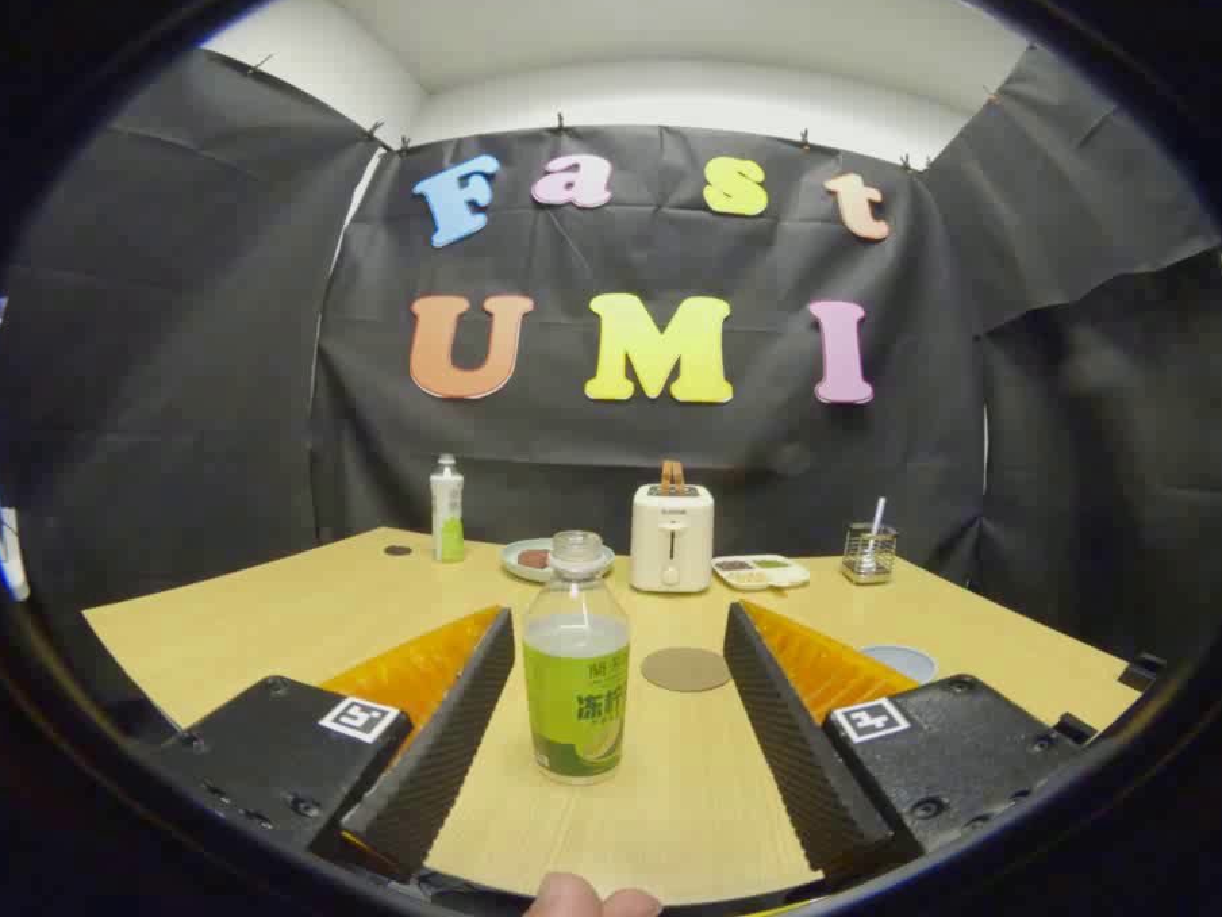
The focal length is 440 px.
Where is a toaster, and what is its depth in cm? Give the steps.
Location: (671, 537)
Opposite edges: (630, 528), (714, 528)
Span in the image = 714 - 630 = 84 px
True span ~ 12.1 cm
Distance = focal length * true span / span in the image = 440 * 12.1 / 84 = 63.4 cm
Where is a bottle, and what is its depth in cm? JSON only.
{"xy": [576, 662], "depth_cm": 17.8}
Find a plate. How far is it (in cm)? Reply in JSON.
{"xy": [515, 567], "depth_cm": 64.4}
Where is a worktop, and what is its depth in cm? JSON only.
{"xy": [291, 620], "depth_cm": 34.3}
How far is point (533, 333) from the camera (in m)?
0.957
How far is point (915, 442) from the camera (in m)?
0.926
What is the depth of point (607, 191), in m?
0.968
